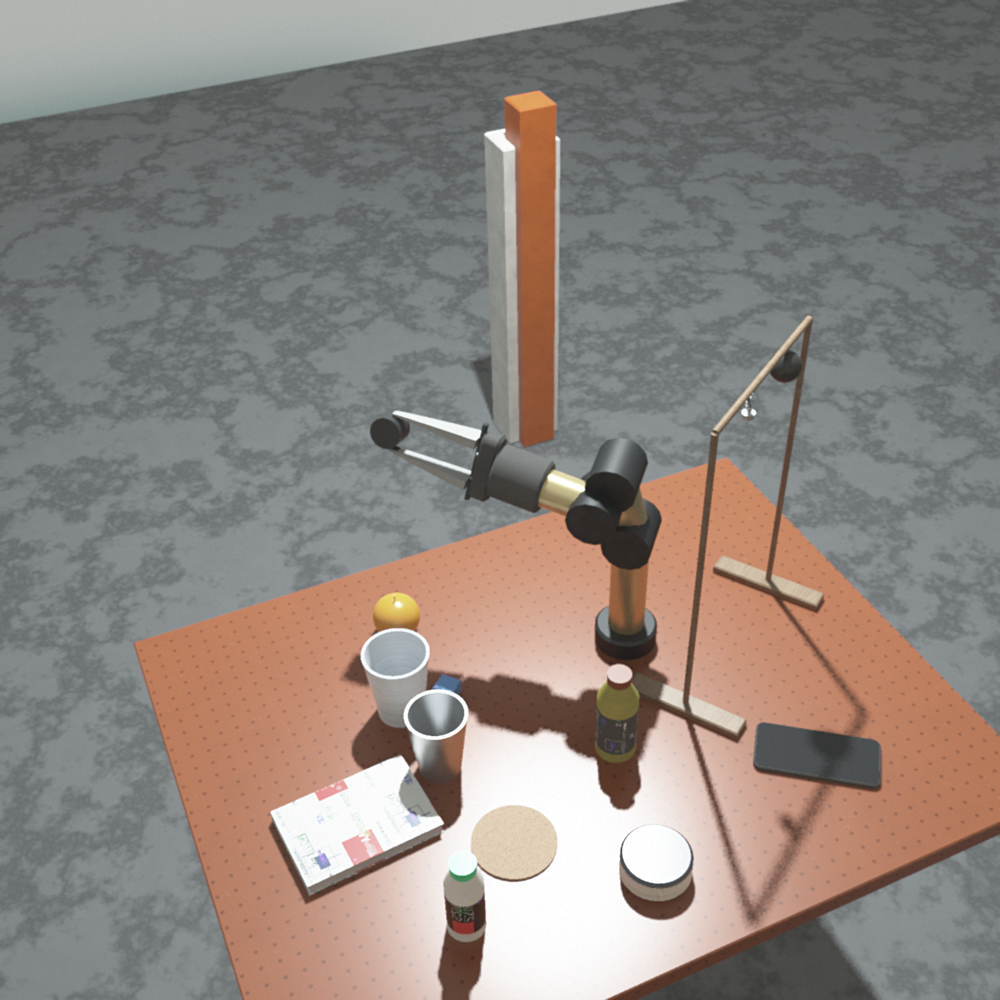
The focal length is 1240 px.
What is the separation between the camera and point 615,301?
390.7 cm

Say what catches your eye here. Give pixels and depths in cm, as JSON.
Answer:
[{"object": "coaster", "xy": [514, 842], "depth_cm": 147.3}]

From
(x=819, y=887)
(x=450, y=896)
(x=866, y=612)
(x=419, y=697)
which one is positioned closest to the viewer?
(x=450, y=896)

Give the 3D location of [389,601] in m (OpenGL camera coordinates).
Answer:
(-0.152, -0.140, -1.712)

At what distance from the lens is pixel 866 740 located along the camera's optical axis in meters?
1.573

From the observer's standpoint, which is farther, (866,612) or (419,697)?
(866,612)

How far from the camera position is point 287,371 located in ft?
11.951

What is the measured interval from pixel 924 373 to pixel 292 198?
7.583 feet

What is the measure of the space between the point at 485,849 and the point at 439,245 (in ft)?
9.966

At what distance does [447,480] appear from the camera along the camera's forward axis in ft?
5.248

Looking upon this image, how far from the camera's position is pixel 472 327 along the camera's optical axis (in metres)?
3.807

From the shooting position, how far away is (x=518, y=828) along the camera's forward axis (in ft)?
4.881

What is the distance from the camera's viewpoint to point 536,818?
1.498 meters

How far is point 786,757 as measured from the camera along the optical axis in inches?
61.23

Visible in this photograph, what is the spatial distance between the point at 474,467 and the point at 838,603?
58.3cm

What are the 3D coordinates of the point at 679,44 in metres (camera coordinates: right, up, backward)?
(0.814, 2.066, -5.629)

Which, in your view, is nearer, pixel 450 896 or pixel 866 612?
pixel 450 896

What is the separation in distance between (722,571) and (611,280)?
2.336m
